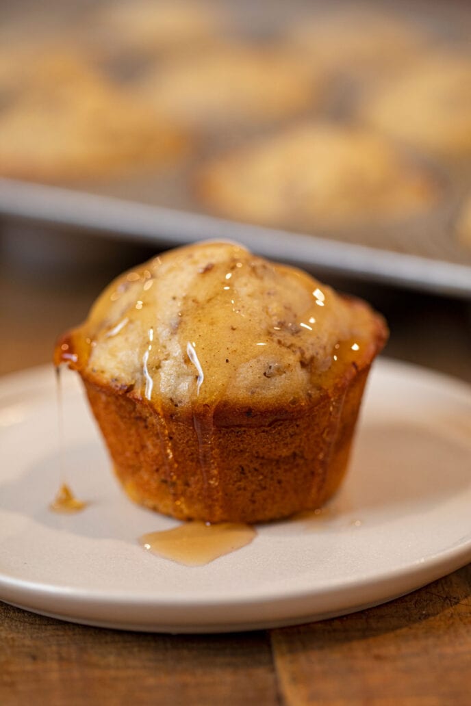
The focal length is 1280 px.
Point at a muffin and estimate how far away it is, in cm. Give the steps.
Pixel: (224, 383)
Opposite edges: (64, 338), (354, 417)
Size in the image = sqrt((354 - 64)**2 + (417 - 338)**2) = 301 px
True size ~ 6.4 cm
Distance = focal length * true size / size in the image = 1280 * 6.4 / 301 = 27.2 cm
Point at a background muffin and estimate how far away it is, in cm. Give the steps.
Pixel: (317, 180)
Opposite edges: (196, 180), (433, 178)
Size in the image = sqrt((433 - 196)**2 + (180 - 178)**2) = 237 px
True size ~ 7.6 cm
Distance = focal length * true size / size in the image = 1280 * 7.6 / 237 = 41.0 cm
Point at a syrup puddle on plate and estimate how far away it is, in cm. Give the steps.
Pixel: (198, 542)
Opposite edges: (142, 546), (255, 535)
Size in the image = sqrt((255 - 142)**2 + (546 - 535)**2) = 114 px
True size ~ 2.4 cm
Distance = focal length * true size / size in the image = 1280 * 2.4 / 114 = 26.9 cm
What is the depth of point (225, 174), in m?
0.421
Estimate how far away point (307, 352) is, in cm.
26.6
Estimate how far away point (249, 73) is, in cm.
43.5
